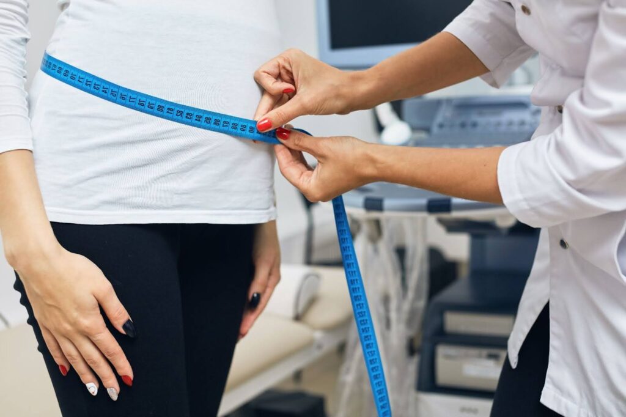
Q1. Find which of pixel column 303, row 304 and the white sleeve cuff located at column 513, row 186 lies farther from the camera.
A: pixel column 303, row 304
B: the white sleeve cuff located at column 513, row 186
A1. A

Q2. Which is further into the scene, pixel column 145, row 117 or the control panel with buttons located at column 472, row 121?
A: the control panel with buttons located at column 472, row 121
B: pixel column 145, row 117
A2. A

Q3. What's the camera's distance to pixel column 198, row 13?
A: 1.28 m
B: 2.73 m
A3. A

Q4. From where this photo was taken, how far away is pixel column 141, row 255?
A: 0.77 m
B: 1.28 m
A4. B

Q5. What's the distance between the white sleeve cuff located at column 513, row 186 and the control panel with buttons located at column 472, row 121?
A: 1.33 m
B: 0.77 m
C: 2.31 m
D: 0.44 m
A5. A

Q6. How far is pixel column 198, row 13 from pixel column 141, row 255?
A: 0.14 m
B: 0.31 m
C: 0.09 m
D: 0.21 m
A6. B

